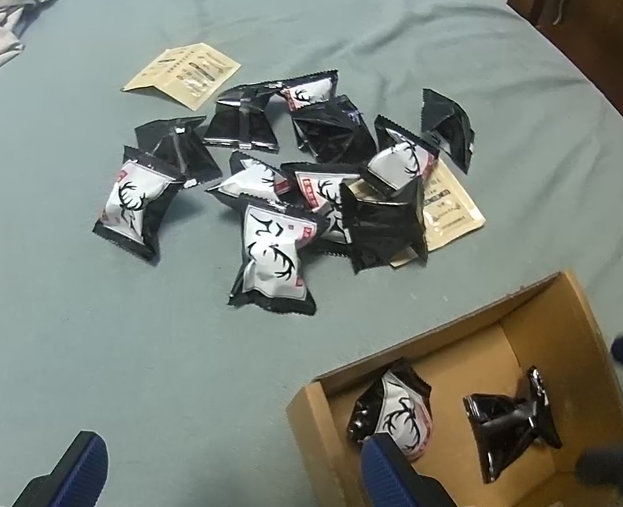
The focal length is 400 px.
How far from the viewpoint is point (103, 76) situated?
33.9cm

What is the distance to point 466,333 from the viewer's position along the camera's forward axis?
23.8 centimetres

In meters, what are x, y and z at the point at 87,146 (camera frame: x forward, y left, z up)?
(0.291, 0.182, 0.099)

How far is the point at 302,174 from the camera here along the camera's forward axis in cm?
25.0

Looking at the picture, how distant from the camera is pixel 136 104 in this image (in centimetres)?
31.8

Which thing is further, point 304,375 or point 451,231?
point 451,231

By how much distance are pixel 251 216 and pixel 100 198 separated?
126 millimetres

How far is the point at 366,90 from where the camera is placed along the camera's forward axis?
1.149ft

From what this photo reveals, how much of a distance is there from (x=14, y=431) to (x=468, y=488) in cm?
29.3

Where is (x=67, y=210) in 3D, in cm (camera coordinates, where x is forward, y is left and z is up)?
(25.9, 18.0, 3.9)

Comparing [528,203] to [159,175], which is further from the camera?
[528,203]

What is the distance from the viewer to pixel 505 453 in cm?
20.8

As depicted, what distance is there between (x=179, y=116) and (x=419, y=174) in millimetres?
197

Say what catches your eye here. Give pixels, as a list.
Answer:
- open cardboard box (588, 334)

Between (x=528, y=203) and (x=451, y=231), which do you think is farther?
(x=528, y=203)

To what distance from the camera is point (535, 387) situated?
0.726 feet

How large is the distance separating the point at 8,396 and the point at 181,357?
12.5 cm

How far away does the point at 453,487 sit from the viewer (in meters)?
0.203
